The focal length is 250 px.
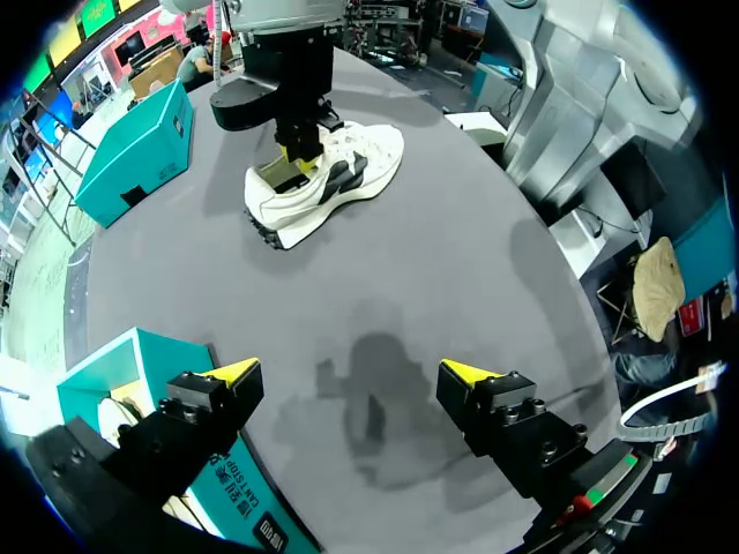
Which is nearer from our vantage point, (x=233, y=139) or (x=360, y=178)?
(x=360, y=178)

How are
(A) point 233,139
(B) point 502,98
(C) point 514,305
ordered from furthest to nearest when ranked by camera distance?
(B) point 502,98, (A) point 233,139, (C) point 514,305

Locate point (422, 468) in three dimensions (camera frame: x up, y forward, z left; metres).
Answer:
(-0.248, 0.236, -0.078)

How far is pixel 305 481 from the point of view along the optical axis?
0.225 metres

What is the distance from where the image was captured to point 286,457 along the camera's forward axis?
0.237 m

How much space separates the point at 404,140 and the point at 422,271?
0.945 feet

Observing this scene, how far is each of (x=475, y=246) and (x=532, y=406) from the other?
0.331 m

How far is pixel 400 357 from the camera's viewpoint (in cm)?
29.2

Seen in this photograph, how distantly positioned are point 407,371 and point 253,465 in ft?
0.782

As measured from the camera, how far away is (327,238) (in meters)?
0.348

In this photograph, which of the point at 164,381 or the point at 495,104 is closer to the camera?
the point at 164,381

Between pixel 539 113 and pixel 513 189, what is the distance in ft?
1.143

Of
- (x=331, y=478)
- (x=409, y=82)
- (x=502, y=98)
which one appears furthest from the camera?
(x=409, y=82)

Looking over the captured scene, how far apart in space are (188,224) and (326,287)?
287 millimetres

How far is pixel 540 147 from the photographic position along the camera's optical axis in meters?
0.503

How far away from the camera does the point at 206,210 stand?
0.365 metres

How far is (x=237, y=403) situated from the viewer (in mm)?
73

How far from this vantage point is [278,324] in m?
0.301

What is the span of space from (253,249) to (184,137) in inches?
15.93

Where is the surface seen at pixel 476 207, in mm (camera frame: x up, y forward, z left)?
(120, 380, -199)

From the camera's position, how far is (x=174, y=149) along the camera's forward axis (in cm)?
34.8

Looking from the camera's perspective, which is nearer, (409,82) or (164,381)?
(164,381)

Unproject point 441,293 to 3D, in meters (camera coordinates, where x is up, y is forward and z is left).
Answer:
(-0.024, 0.323, -0.110)
